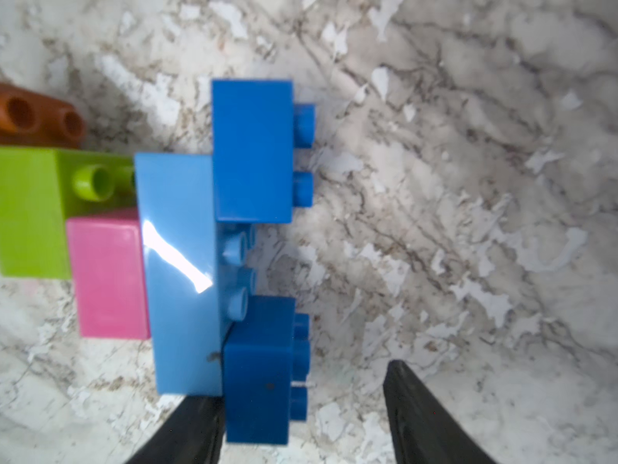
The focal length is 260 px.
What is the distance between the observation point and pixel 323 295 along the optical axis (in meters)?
0.104

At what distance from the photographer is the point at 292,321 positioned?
3.36 inches

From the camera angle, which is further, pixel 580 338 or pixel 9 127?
pixel 580 338

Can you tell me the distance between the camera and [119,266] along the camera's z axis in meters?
0.066

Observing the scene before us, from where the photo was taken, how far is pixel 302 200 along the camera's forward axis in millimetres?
68

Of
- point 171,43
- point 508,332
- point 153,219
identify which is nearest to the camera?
point 153,219

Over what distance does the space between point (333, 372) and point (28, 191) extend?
0.114 metres

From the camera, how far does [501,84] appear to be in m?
0.090

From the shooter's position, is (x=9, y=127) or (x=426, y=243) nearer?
(x=9, y=127)

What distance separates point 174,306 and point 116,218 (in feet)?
0.086

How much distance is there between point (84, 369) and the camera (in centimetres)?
10.8

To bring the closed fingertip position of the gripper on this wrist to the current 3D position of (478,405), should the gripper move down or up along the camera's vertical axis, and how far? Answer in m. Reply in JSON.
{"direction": "down", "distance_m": 0.019}

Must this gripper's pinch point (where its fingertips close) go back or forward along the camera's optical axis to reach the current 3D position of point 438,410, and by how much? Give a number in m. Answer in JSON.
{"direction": "back", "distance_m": 0.023}

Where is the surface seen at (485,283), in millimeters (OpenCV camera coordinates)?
(69, 19, 104)

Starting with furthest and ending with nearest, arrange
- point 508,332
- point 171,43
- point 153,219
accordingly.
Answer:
point 508,332 → point 171,43 → point 153,219

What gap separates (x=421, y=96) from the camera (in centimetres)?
9.0

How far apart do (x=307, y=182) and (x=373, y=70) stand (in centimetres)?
4.9

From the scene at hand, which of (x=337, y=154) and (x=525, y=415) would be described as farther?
(x=525, y=415)

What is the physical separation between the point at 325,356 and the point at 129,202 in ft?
0.299

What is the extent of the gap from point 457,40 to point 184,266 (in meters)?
0.107

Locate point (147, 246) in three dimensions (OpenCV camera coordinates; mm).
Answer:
(-41, 4, 65)

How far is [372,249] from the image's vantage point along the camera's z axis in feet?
0.329

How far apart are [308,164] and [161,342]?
0.069m

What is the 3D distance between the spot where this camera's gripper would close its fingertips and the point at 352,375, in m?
0.027

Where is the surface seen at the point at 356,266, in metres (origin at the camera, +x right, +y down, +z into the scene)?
(0.018, 0.012, 0.101)

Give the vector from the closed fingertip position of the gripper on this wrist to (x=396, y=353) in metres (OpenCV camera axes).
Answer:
(0.038, -0.003, 0.014)

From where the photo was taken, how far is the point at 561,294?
105 millimetres
